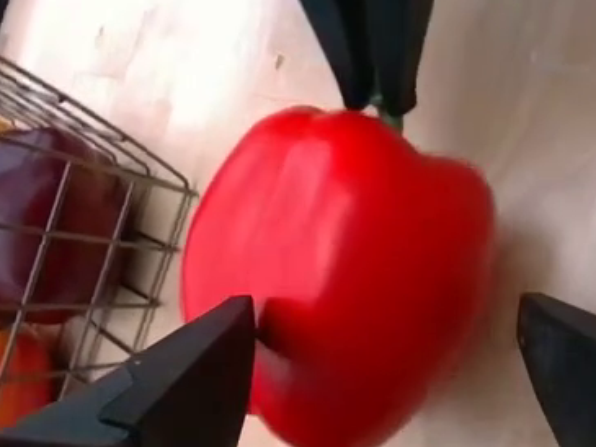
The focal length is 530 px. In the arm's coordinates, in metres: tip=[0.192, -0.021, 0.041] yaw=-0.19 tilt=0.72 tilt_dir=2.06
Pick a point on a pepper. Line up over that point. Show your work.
Pepper: at (346, 274)
Spot straight below the gripper: (383, 322)
Gap right in the picture ≈ -0.004 m
Gap up in the picture ≈ 0.008 m
Picture right, in the arm's axes = (cos(yaw), sin(yaw)) = (cos(-0.19), sin(-0.19)) = (0.982, -0.189)
Picture up, in the arm's axes = (-sin(yaw), cos(yaw)) = (0.189, 0.982)
Move = gap right × picture right + gap up × picture up = -0.004 × (0.982, -0.189) + 0.008 × (0.189, 0.982) = (-0.002, 0.009) m
Goal = tip + move = (0.192, -0.021) + (-0.002, 0.009) = (0.190, -0.012) m
Distance to move = √((-0.002)² + 0.009²) = 0.009 m
Already lined up (within 0.02 m)? 0.009 < 0.02, so yes
